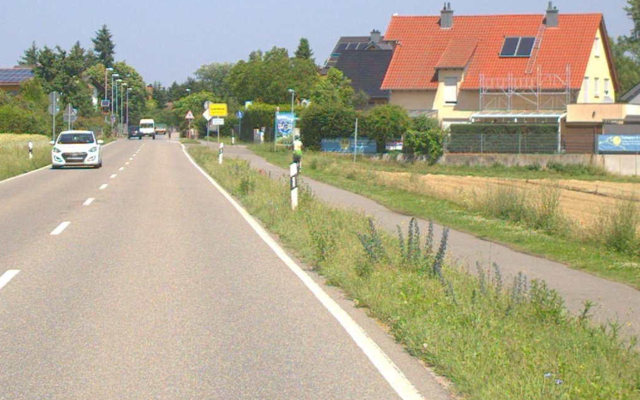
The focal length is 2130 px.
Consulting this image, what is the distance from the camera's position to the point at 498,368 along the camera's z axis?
1295cm

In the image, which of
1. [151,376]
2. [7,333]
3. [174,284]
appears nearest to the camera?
[151,376]

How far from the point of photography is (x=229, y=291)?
20.2m

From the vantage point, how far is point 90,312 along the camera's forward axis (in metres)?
17.5

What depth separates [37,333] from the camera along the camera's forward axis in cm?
1564

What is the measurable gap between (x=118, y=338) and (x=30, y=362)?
1.69 m

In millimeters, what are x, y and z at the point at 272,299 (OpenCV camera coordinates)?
(-440, 897, 19470)

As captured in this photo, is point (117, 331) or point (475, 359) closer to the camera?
point (475, 359)

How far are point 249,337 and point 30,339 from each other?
1674mm

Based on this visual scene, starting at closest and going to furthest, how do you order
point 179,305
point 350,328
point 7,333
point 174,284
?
point 7,333 → point 350,328 → point 179,305 → point 174,284

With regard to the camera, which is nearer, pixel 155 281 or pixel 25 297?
pixel 25 297

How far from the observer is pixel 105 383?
12660 mm

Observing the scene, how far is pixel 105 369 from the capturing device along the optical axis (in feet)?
44.0

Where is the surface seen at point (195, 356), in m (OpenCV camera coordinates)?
(-0.84, 1.05, 14.39)

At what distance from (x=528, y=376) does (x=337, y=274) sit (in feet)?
33.8

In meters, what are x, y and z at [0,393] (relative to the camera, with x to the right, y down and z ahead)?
(-1.82, 1.10, 12.11)

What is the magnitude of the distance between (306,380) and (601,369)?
1810 millimetres

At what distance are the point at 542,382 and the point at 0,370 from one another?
3.36 meters

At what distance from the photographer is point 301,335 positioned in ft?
52.5

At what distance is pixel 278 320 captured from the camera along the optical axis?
1740cm

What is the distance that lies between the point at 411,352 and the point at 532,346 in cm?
84

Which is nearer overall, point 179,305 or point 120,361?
point 120,361

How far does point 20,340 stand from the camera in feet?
49.5
